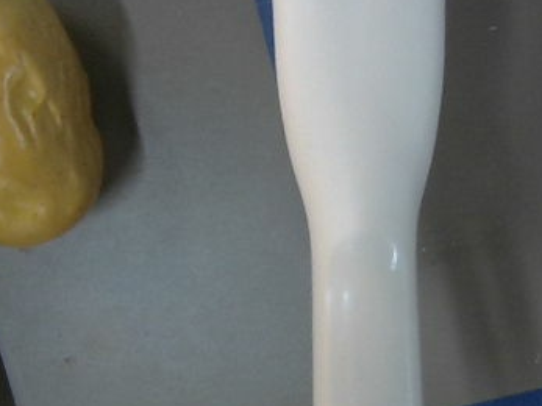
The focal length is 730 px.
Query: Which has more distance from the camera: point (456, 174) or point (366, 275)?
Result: point (456, 174)
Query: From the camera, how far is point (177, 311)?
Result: approx. 26.4 cm
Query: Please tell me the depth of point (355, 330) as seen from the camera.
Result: approx. 15.5 cm
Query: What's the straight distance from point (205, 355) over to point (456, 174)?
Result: approx. 11.1 cm
